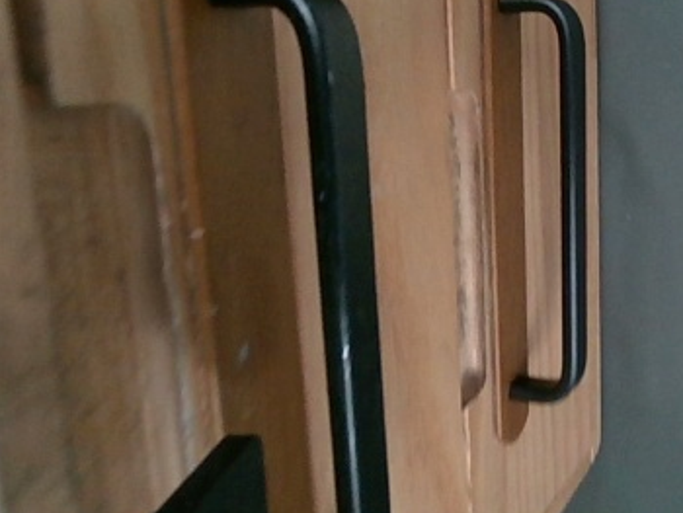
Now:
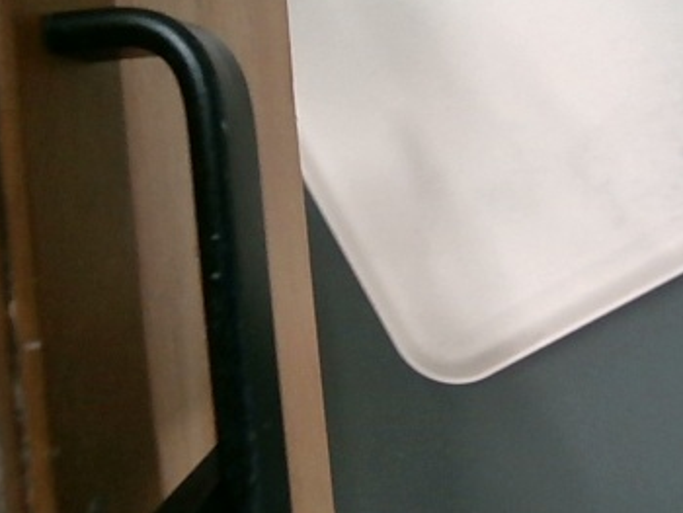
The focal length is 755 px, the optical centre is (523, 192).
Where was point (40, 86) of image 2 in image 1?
moved
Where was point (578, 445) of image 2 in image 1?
out of view
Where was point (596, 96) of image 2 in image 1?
out of view
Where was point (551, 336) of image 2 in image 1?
out of view
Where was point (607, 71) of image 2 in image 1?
out of view
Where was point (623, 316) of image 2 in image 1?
out of view
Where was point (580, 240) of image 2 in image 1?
out of view
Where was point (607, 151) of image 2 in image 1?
out of view
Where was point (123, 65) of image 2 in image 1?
moved
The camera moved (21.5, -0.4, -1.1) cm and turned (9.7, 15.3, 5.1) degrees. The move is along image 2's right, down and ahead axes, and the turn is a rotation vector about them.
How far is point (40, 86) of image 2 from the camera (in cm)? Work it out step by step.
In image 1: it moved, so can't triangulate
Depth by eye ≈ 13.7 cm
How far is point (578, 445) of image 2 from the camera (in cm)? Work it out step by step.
In image 1: out of view, so can't triangulate
Depth by eye ≈ 39.9 cm
